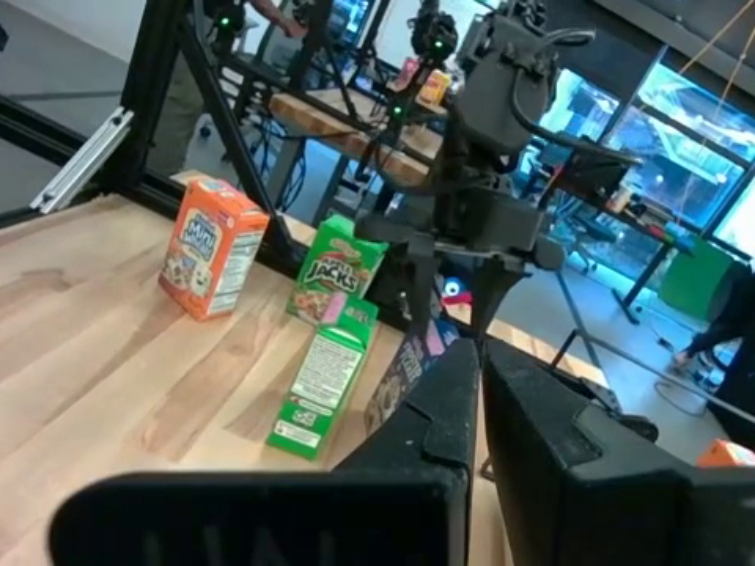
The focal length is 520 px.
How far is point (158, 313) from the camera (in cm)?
49.2
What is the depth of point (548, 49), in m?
0.357
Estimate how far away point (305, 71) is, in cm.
193.1
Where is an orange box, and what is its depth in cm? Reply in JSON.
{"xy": [211, 247], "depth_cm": 49.1}
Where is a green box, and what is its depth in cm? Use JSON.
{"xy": [323, 378], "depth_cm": 39.1}
